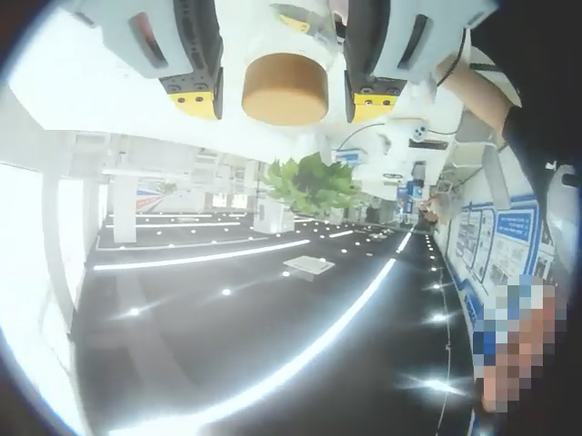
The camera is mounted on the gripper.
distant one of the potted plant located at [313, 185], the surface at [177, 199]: The surface at [177, 199].
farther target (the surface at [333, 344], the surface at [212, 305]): The surface at [212, 305].
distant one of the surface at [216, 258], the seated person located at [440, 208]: The surface at [216, 258].
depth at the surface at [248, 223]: 521 cm.
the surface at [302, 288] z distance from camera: 351 cm.
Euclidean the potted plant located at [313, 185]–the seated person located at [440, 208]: 333 cm.
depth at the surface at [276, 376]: 128 cm.
